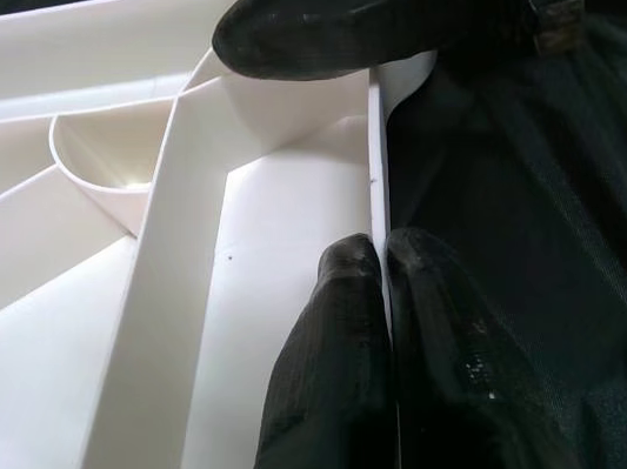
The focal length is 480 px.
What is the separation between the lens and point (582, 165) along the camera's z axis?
5.11 inches

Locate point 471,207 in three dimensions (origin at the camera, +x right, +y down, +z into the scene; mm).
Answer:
(45, -8, 133)

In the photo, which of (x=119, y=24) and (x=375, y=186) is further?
(x=119, y=24)

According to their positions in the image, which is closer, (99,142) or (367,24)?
(367,24)

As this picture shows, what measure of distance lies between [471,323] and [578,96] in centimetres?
11.3

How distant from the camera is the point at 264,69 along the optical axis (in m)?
0.118

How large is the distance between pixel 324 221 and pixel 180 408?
0.065 meters

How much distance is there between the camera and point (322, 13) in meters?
0.099

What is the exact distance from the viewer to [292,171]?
0.162 metres

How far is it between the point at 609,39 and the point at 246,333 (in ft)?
0.493

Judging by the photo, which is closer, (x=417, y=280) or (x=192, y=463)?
(x=417, y=280)

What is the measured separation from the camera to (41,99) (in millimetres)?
199

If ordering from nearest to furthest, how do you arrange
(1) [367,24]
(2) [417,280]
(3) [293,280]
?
(2) [417,280] → (1) [367,24] → (3) [293,280]

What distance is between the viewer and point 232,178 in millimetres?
168

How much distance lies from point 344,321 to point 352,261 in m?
0.016

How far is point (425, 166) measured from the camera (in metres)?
0.145

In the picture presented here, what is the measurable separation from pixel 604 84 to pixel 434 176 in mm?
62

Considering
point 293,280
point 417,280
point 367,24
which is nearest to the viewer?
point 417,280

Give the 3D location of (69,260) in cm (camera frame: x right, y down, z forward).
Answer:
(-8.1, 0.9, 16.3)

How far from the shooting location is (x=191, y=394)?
127mm

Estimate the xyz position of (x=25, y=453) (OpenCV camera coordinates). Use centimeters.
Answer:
(-7.7, 5.8, 13.3)

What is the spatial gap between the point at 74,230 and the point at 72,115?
0.120 feet

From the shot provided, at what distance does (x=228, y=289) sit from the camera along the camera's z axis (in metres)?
0.144
